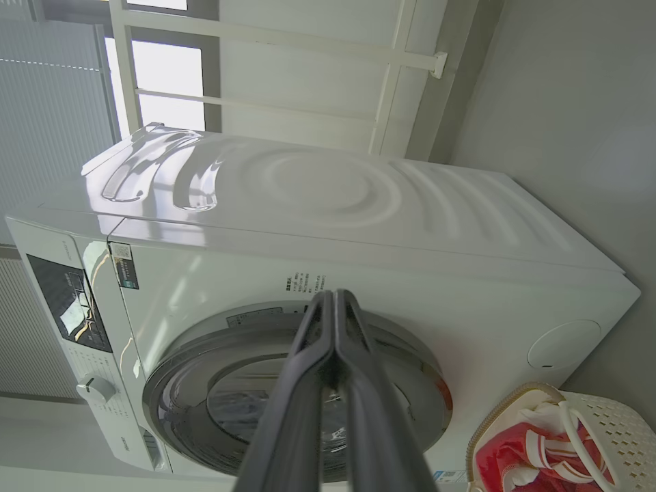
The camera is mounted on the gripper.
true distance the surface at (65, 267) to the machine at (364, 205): 41.5cm
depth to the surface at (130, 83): 105.4cm
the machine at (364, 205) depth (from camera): 53.3cm
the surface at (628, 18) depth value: 51.6cm
